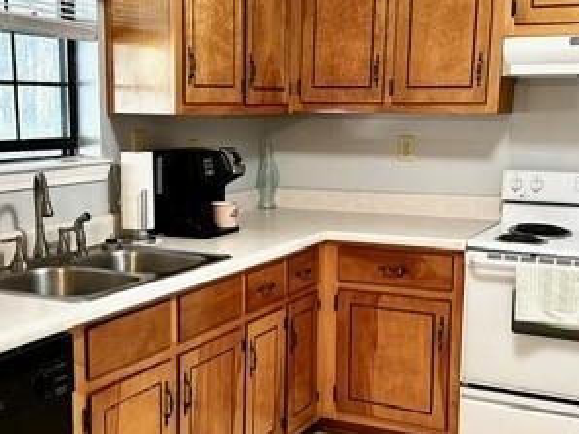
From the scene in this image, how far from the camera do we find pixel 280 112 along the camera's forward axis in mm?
3775

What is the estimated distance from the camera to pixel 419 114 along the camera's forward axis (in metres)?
3.73

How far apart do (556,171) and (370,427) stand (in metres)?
1.32

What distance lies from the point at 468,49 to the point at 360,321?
117 cm

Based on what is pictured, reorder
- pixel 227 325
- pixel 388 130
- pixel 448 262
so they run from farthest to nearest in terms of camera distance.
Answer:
pixel 388 130, pixel 448 262, pixel 227 325

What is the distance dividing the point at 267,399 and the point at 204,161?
3.00ft

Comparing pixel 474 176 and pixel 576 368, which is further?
pixel 474 176

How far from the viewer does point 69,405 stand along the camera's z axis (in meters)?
2.12

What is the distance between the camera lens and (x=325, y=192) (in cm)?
418

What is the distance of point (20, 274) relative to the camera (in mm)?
2558

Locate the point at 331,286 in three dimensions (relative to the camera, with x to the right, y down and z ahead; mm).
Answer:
(171, 285, 3563)

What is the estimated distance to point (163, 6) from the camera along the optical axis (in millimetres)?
3011

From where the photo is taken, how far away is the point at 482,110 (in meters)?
3.55

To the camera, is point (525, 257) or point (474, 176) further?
point (474, 176)

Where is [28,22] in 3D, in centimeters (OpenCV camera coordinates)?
(-84, -62, 278)

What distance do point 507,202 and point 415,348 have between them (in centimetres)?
78

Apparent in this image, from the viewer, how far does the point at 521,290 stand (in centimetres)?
313

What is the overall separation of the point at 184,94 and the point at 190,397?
1.08m

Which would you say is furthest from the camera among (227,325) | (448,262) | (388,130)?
(388,130)

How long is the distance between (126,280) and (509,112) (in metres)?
1.93

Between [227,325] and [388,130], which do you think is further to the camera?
[388,130]

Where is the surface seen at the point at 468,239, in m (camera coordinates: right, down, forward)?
(0.68, 0.09, 3.33)

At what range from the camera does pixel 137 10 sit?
3.05m
